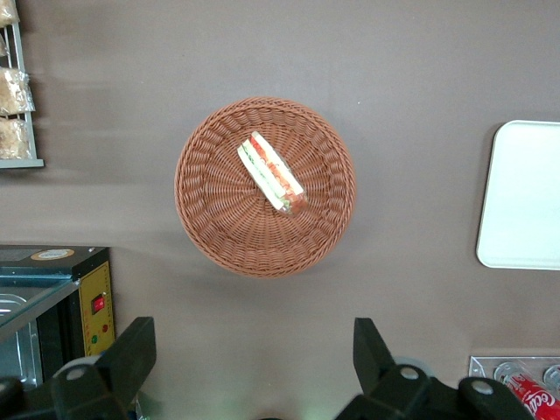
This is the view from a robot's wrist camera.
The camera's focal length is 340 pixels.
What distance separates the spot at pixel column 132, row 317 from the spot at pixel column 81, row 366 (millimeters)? 597
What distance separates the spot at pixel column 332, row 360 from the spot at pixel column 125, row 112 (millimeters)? 598
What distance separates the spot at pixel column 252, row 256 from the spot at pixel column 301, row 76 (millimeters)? 318
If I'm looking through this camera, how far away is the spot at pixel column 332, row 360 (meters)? 0.668
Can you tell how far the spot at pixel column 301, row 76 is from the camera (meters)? 0.569
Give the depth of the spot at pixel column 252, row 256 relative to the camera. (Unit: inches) 23.4
